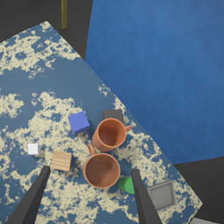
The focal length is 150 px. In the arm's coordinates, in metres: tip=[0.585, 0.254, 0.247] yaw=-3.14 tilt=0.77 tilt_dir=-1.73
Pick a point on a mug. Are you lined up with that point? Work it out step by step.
Mug: pixel (100, 169)
Going straight down, the gripper lands at: (80, 168)
Error right in the picture: about 0.059 m
Error up in the picture: about -0.001 m
Picture right, in the arm's axes = (cos(yaw), sin(yaw)) = (cos(-3.14), sin(-3.14)) = (-1.000, -0.002)
Picture up, in the arm's axes = (-sin(yaw), cos(yaw)) = (0.002, -1.000)
Move = error right * picture right + error up * picture up = 0.059 * (-1.000, -0.002) + (-0.001) * (0.002, -1.000) = (-0.059, 0.001) m
Target = tip + move = (0.585, 0.254) + (-0.059, 0.001) = (0.526, 0.255) m
Distance to move = sqrt((-0.059)^2 + 0.001^2) = 0.059 m
Lined up (within 0.02 m)? 0.059 >= 0.02, so no
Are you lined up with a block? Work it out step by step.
Block: pixel (61, 160)
Going straight down, the gripper lands at: (80, 168)
Error right in the picture: about -0.054 m
Error up in the picture: about 0.017 m
Picture right, in the arm's axes = (cos(yaw), sin(yaw)) = (cos(-3.14), sin(-3.14)) = (-1.000, -0.002)
Picture up, in the arm's axes = (-sin(yaw), cos(yaw)) = (0.002, -1.000)
Move = error right * picture right + error up * picture up = -0.054 * (-1.000, -0.002) + 0.017 * (0.002, -1.000) = (0.054, -0.017) m
Target = tip + move = (0.585, 0.254) + (0.054, -0.017) = (0.639, 0.237) m
Distance to move = sqrt(0.054^2 + (-0.017)^2) = 0.057 m
Lined up (within 0.02 m)? 0.057 >= 0.02, so no
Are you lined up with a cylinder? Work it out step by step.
Cylinder: pixel (126, 184)
Going straight down, the gripper lands at: (80, 168)
Error right in the picture: about 0.120 m
Error up in the picture: about -0.044 m
Picture right, in the arm's axes = (cos(yaw), sin(yaw)) = (cos(-3.14), sin(-3.14)) = (-1.000, -0.002)
Picture up, in the arm's axes = (-sin(yaw), cos(yaw)) = (0.002, -1.000)
Move = error right * picture right + error up * picture up = 0.120 * (-1.000, -0.002) + (-0.044) * (0.002, -1.000) = (-0.120, 0.044) m
Target = tip + move = (0.585, 0.254) + (-0.120, 0.044) = (0.465, 0.298) m
Distance to move = sqrt((-0.120)^2 + 0.044^2) = 0.128 m
Lined up (within 0.02 m)? 0.128 >= 0.02, so no
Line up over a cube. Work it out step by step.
Cube: pixel (78, 122)
Going straight down, the gripper lands at: (80, 168)
Error right in the picture: about -0.014 m
Error up in the picture: about 0.129 m
Picture right, in the arm's axes = (cos(yaw), sin(yaw)) = (cos(-3.14), sin(-3.14)) = (-1.000, -0.002)
Picture up, in the arm's axes = (-sin(yaw), cos(yaw)) = (0.002, -1.000)
Move = error right * picture right + error up * picture up = -0.014 * (-1.000, -0.002) + 0.129 * (0.002, -1.000) = (0.014, -0.129) m
Target = tip + move = (0.585, 0.254) + (0.014, -0.129) = (0.599, 0.125) m
Distance to move = sqrt(0.014^2 + (-0.129)^2) = 0.130 m
Lined up already (within 0.02 m)? 0.130 >= 0.02, so no
